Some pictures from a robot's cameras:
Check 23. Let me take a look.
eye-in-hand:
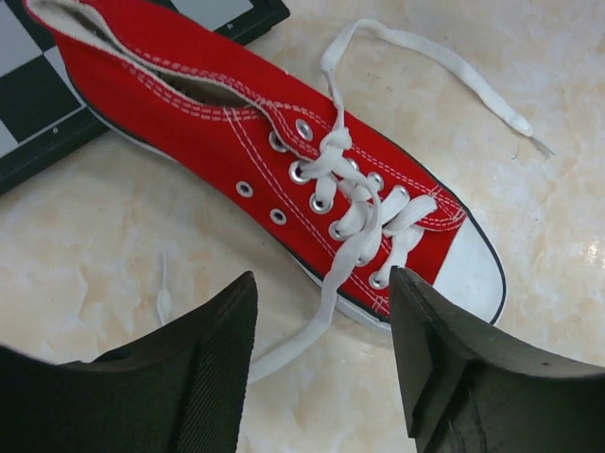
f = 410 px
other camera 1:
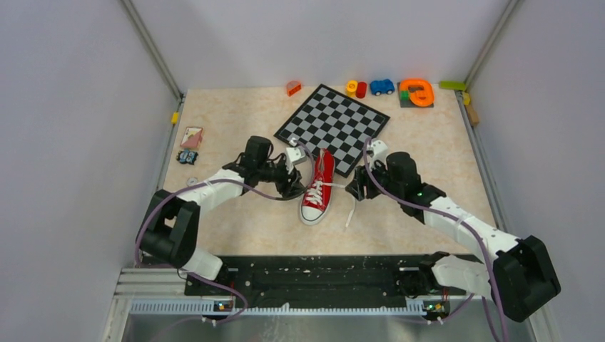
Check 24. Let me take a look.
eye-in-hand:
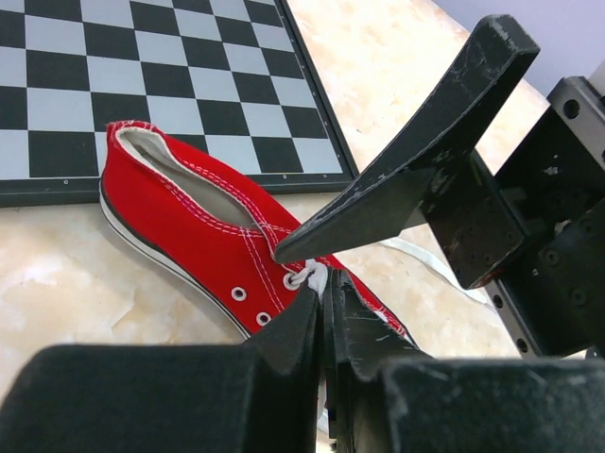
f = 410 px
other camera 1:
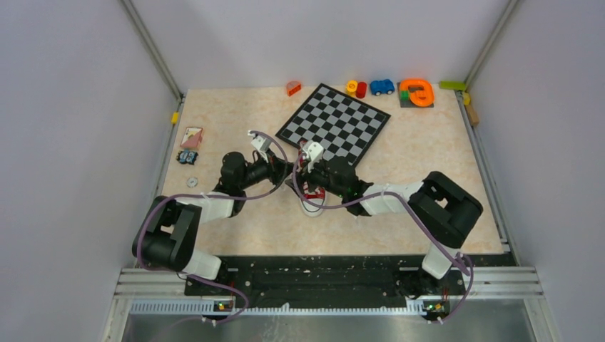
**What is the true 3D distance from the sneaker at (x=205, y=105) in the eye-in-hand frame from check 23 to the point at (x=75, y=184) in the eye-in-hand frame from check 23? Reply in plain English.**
I'd say 114 millimetres.

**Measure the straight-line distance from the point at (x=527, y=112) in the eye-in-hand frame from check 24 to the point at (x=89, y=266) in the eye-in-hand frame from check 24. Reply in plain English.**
About 589 millimetres, straight-line.

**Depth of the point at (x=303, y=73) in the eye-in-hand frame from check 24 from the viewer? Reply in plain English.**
The point at (x=303, y=73) in the eye-in-hand frame from check 24 sits about 386 millimetres away.

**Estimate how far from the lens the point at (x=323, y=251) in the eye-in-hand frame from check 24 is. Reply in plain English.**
Around 180 millimetres.

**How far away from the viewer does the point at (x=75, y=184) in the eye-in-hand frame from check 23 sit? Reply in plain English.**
It's 230 millimetres away.

